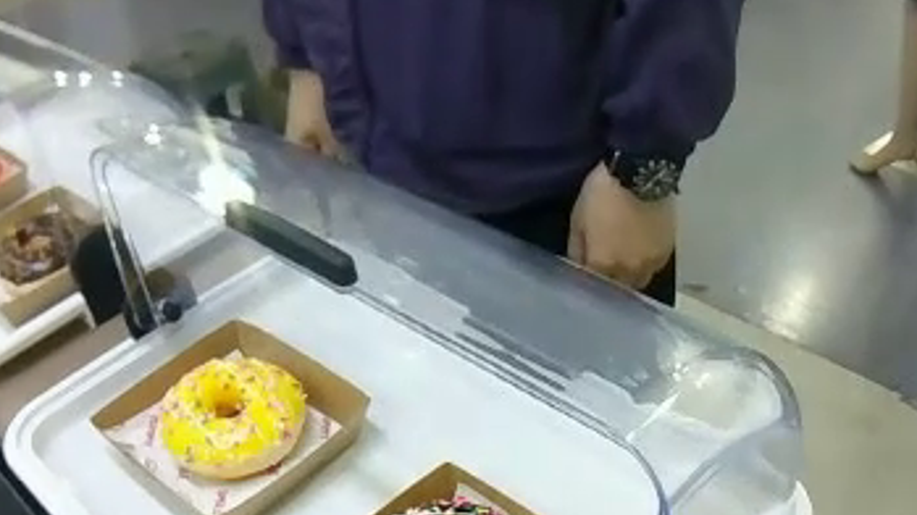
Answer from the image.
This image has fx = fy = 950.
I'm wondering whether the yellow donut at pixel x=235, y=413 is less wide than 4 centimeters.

no

